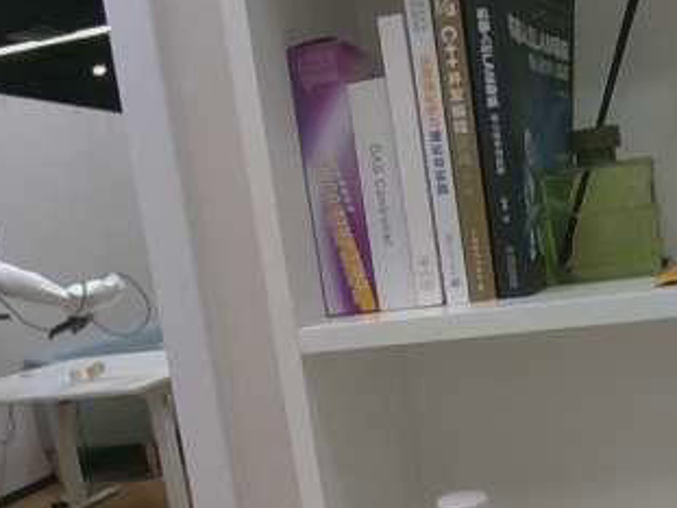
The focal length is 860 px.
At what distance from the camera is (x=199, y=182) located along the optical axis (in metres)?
0.917

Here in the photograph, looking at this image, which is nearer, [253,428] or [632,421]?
[632,421]

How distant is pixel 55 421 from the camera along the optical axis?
13.764 ft

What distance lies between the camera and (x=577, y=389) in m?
0.784

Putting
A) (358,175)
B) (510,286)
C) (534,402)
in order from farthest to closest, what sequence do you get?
(534,402) > (358,175) > (510,286)

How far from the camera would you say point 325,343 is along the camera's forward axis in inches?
24.03

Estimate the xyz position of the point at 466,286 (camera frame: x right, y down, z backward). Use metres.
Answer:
(0.095, 0.024, -0.624)

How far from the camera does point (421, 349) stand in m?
0.834

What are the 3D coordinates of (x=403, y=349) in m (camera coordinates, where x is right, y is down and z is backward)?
(0.065, 0.095, -0.838)

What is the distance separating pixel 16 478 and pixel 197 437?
4.088 m

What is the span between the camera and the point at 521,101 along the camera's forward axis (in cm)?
63.6

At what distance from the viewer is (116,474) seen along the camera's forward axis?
474.5 centimetres

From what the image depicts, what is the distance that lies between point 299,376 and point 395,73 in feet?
0.748

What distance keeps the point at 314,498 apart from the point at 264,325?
305mm

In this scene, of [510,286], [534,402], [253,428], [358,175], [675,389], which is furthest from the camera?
[253,428]

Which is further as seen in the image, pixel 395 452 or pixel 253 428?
pixel 253 428

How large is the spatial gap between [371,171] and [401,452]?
0.290 metres

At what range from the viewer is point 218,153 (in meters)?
0.907

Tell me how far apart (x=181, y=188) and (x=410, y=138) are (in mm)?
355

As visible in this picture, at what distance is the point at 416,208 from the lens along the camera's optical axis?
0.634 metres

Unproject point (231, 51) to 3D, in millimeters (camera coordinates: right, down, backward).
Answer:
(-71, -136, -616)

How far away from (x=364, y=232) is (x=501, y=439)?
28.7 cm

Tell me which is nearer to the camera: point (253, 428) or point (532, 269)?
point (532, 269)
